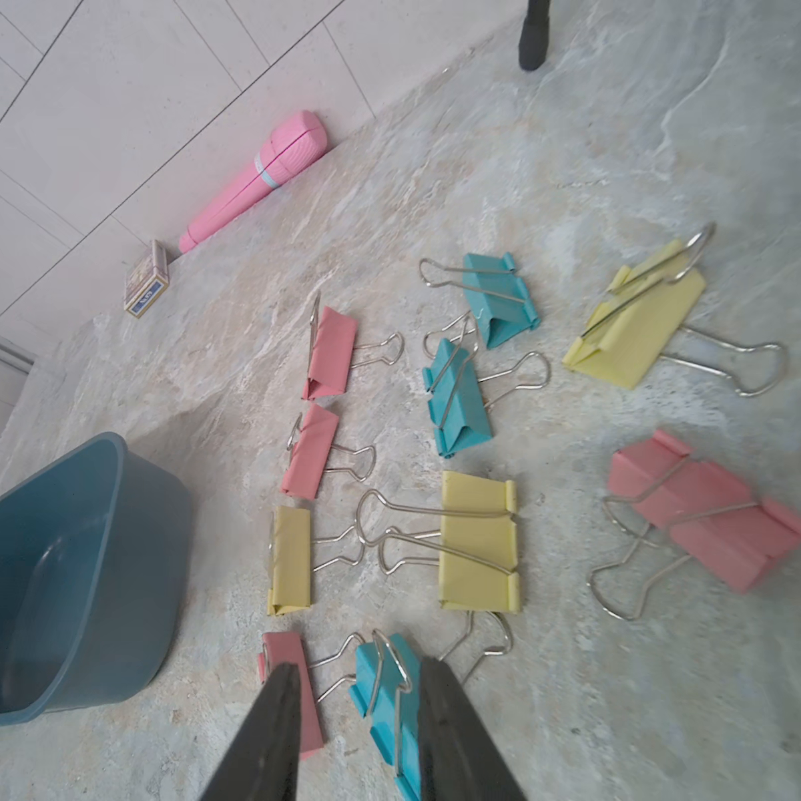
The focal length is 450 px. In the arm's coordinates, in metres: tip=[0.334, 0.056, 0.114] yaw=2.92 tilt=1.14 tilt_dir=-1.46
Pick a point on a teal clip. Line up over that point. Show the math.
Teal clip: at (387, 702)
Spot straight below the gripper: (520, 706)
Gap right in the picture ≈ -0.047 m
Gap up in the picture ≈ 0.002 m
Picture right, in the arm's axes = (cos(yaw), sin(yaw)) = (cos(2.92), sin(2.92)) = (-0.976, 0.220)
Picture up, in the arm's axes = (-sin(yaw), cos(yaw)) = (-0.220, -0.976)
Move = gap right · picture right + gap up · picture up = -0.047 · (-0.976, 0.220) + 0.002 · (-0.220, -0.976) = (0.045, -0.012) m
Goal = tip + move = (0.334, 0.056) + (0.045, -0.012) = (0.379, 0.044) m
Length of the move = √(0.045² + (-0.012)²) = 0.047 m
Already lined up (within 0.02 m)? 0.047 ≥ 0.02, so no
